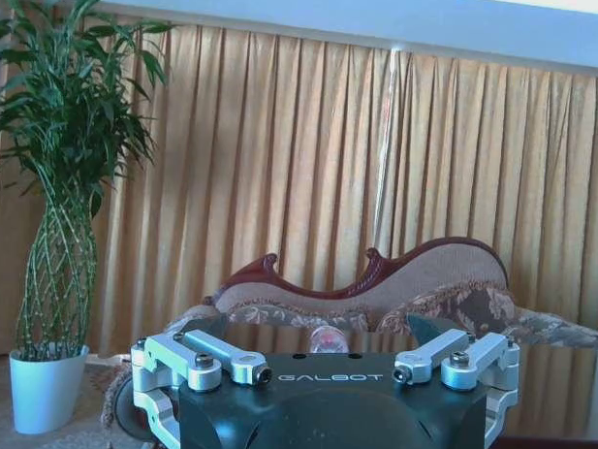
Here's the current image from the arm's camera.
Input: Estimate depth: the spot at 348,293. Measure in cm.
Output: It's roughly 208.5 cm from the lens.
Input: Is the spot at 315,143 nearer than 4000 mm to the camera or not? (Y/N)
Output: Y
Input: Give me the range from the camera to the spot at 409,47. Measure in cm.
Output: About 266.9 cm.
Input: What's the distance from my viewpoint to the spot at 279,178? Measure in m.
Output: 2.608 m.
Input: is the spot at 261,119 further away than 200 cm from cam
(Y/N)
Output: Y
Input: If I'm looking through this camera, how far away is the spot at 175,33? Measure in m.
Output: Depth: 2.539 m.
